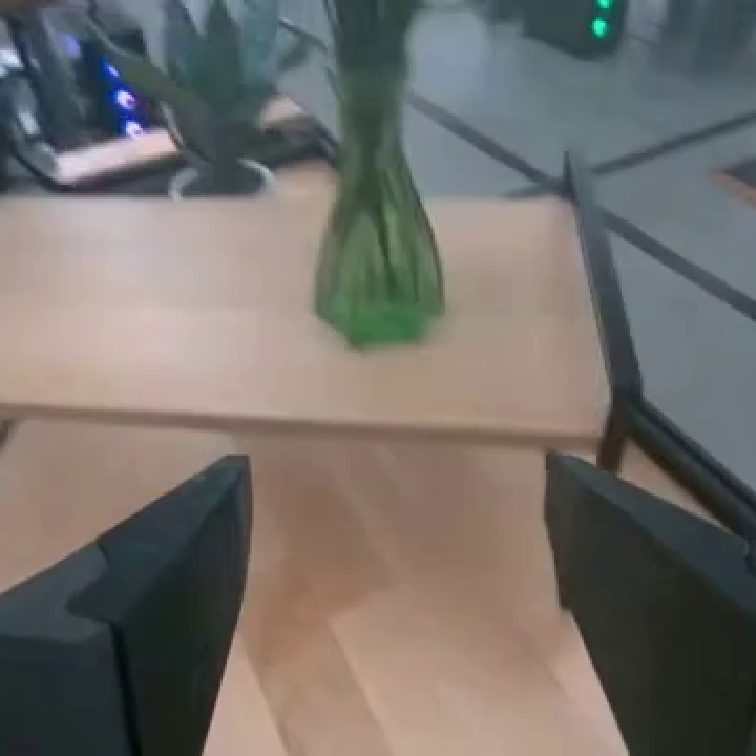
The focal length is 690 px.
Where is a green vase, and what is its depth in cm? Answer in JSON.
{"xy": [379, 269], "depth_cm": 32.2}
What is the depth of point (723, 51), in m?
2.99
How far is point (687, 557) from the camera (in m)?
0.07
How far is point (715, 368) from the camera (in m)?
1.73
